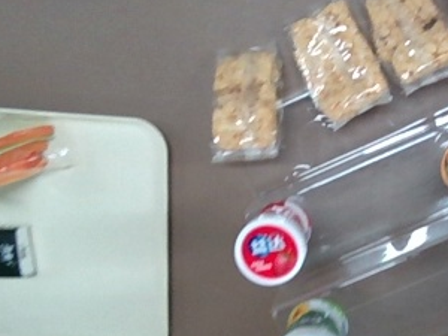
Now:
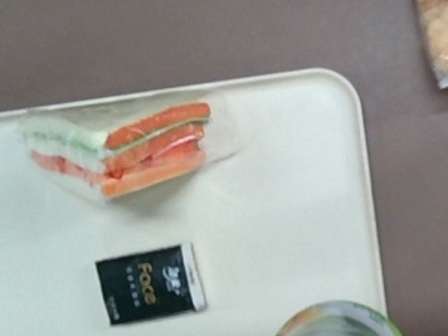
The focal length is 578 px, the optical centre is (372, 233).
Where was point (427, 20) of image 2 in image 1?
[215, 106]
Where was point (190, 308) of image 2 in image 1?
[18, 275]
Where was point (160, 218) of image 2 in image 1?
[7, 203]
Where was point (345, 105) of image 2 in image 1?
[156, 149]
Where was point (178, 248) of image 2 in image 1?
[14, 231]
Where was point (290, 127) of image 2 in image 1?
[114, 156]
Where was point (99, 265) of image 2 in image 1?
out of view
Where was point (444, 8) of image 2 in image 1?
[228, 101]
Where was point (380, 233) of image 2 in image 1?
[172, 245]
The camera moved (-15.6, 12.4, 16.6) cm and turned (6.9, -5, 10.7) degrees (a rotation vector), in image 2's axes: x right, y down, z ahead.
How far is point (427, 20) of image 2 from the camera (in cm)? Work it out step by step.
Match in image 1: (215, 106)
Lens distortion: small
With the camera's turn undone = (215, 106) rotated by (-6.9, 5, -10.7) degrees = (256, 204)
Parallax in y = 204 - 20 = 184 px
Pixels from centre = 204 - 233 = -29 px
Depth = (focal length * move down - pixels from centre * move ahead) / parallax = (578 * 12.4 - (-29) * 16.6) / 184 = (7167.2 - (-481.4)) / 184 = 7648.6 / 184 = 41.6 cm
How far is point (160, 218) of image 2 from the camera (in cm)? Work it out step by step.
Match in image 1: (7, 203)
Lens distortion: too large to triangulate
Depth ~ 47.3 cm
